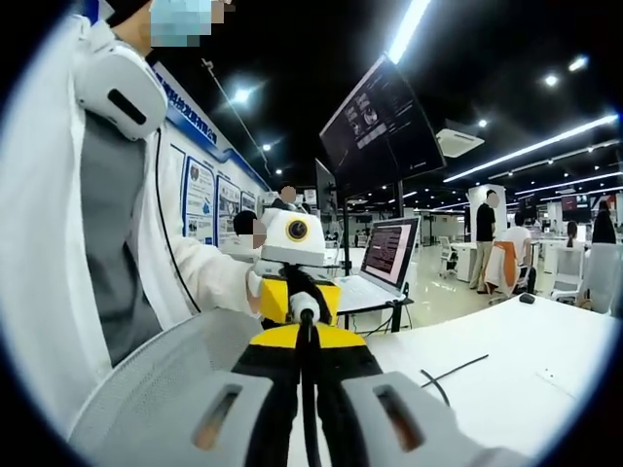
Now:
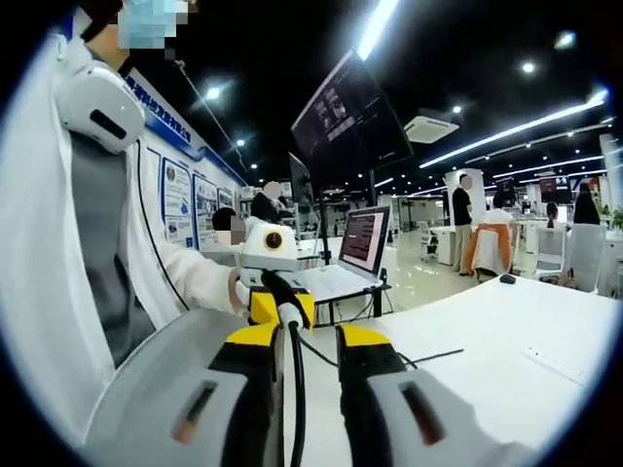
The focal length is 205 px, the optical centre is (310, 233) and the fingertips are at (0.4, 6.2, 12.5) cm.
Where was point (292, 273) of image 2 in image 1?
[317, 268]
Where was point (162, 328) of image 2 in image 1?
[170, 328]
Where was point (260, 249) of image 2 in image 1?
[282, 239]
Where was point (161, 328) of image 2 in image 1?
[168, 328]
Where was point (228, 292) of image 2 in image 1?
[245, 290]
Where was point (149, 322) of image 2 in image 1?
[155, 321]
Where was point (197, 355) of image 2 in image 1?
[207, 358]
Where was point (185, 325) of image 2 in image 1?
[196, 326]
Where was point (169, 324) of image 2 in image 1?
[179, 325]
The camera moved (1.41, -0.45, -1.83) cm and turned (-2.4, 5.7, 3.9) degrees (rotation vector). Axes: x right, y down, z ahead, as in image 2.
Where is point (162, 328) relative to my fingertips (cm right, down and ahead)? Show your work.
Same point in image 1: (170, 328)
Lens distortion: too large to triangulate
Estimated depth: about 20.6 cm
Right of the camera: about -20.6 cm
Down from the camera: about 13.1 cm
Offset = (right, down, depth) - fingertips = (-20.6, 13.1, 20.6) - (0.4, 6.2, 12.5) = (-21.0, 6.9, 8.1) cm
Between the fingers? no
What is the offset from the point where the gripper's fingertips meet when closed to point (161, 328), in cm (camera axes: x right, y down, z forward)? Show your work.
Same point in image 1: (168, 328)
Lens distortion: too large to triangulate
Estimated depth: about 22.0 cm
Right of the camera: about -22.2 cm
Down from the camera: about 14.0 cm
Offset = (right, down, depth) - fingertips = (-22.2, 14.0, 22.0) - (0.4, 6.2, 12.5) = (-22.6, 7.8, 9.5) cm
Between the fingers? no
